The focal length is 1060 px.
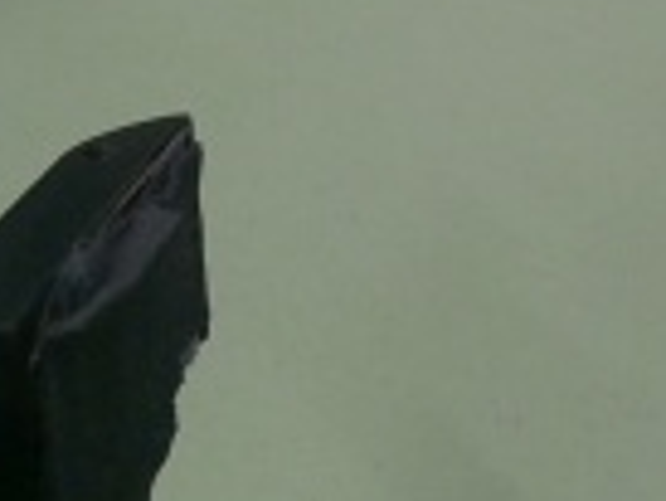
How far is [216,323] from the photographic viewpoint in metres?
0.223

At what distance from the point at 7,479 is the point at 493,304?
14.5cm

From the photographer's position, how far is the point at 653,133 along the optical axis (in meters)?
0.221

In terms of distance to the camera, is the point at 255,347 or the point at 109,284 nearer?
the point at 109,284

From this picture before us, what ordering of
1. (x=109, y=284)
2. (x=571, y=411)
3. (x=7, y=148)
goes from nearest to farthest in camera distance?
(x=109, y=284), (x=571, y=411), (x=7, y=148)

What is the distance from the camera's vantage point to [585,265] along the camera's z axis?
20.8 centimetres

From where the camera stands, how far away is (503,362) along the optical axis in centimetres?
20.1

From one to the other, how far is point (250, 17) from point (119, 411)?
0.670ft

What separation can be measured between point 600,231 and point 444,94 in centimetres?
5.3

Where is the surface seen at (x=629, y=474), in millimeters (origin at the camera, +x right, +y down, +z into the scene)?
(51, 38, 183)

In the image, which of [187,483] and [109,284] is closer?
[109,284]

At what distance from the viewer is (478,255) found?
0.215 metres

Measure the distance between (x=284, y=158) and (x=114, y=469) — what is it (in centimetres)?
16.6

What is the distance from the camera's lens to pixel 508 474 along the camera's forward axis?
18.9 centimetres

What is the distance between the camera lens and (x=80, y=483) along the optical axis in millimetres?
76

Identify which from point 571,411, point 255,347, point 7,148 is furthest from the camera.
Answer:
point 7,148

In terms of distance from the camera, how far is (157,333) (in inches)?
3.48

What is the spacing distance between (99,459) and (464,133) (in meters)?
0.167

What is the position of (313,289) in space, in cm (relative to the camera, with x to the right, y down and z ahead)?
(-0.3, 0.8, 22.1)

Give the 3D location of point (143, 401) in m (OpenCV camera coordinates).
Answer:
(-0.014, 0.011, 0.086)

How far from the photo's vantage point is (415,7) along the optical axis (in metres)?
0.261

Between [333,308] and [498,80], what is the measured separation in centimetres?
6.8
